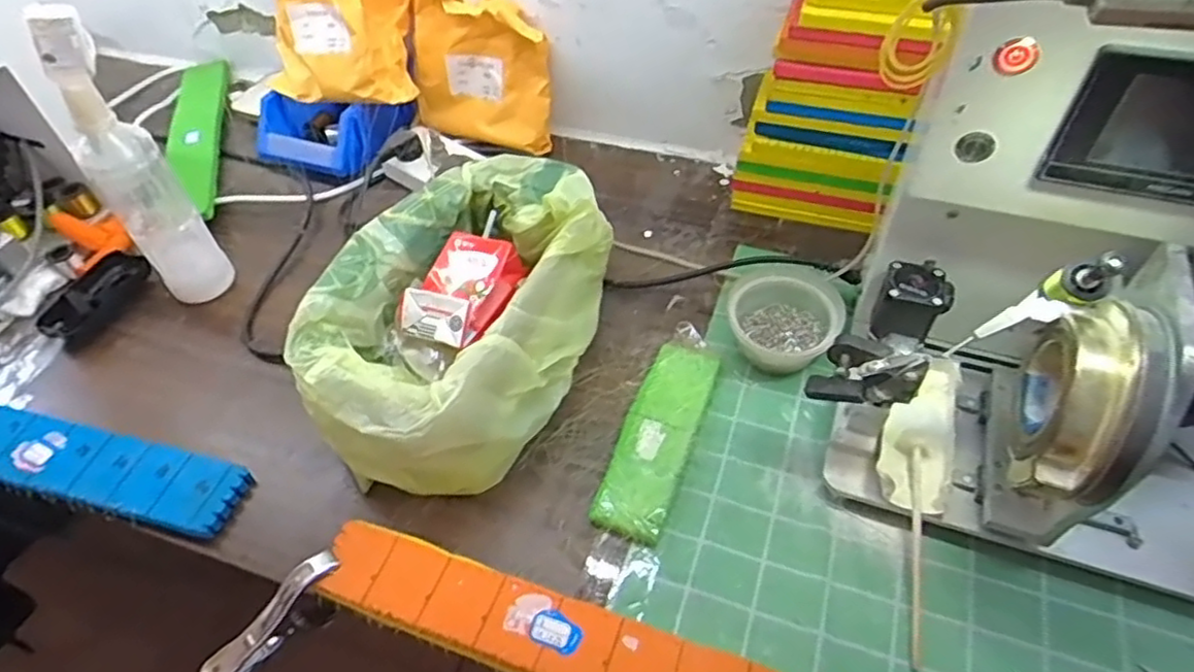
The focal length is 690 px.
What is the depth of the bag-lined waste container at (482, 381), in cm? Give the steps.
Endpoints: (467, 162), (467, 494)
True size: about 28.3 cm
Apparent size = 494 - 162 = 332 px
Distance from the camera = focal length * true size / apparent size = 690 * 28.3 / 332 = 58.8 cm
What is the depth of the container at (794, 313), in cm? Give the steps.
Endpoints: (727, 316), (847, 316)
True size: about 10.6 cm
Apparent size = 847 - 727 = 120 px
Distance from the camera = focal length * true size / apparent size = 690 * 10.6 / 120 = 61.0 cm
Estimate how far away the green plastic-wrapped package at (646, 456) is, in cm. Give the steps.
Endpoints: (692, 346), (619, 533)
True size: about 16.5 cm
Apparent size = sqrt((692 - 619)^2 + (533 - 346)^2) = 201 px
Distance from the camera = focal length * true size / apparent size = 690 * 16.5 / 201 = 56.6 cm
